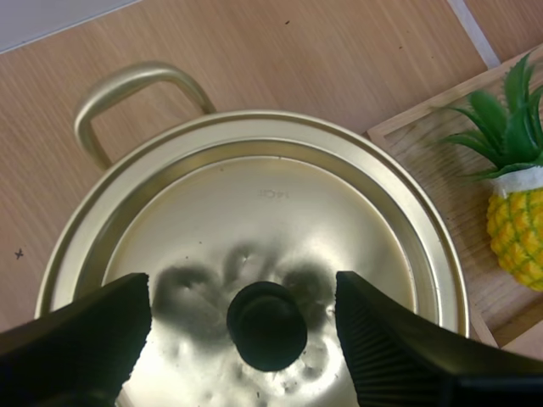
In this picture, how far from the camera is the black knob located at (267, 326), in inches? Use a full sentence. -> The depth of the black knob located at (267, 326) is 4.1in.
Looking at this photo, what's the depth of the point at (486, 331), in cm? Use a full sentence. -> The camera is separated from the point at (486, 331) by 19.6cm.
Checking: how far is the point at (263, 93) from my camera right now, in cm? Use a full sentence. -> From the lens, the point at (263, 93) is about 22.4cm away.
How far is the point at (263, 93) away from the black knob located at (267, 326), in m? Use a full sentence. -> In the real scene, the point at (263, 93) and the black knob located at (267, 326) are separated by 0.164m, point to point.
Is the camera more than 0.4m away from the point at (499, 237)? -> no
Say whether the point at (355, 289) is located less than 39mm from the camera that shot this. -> no
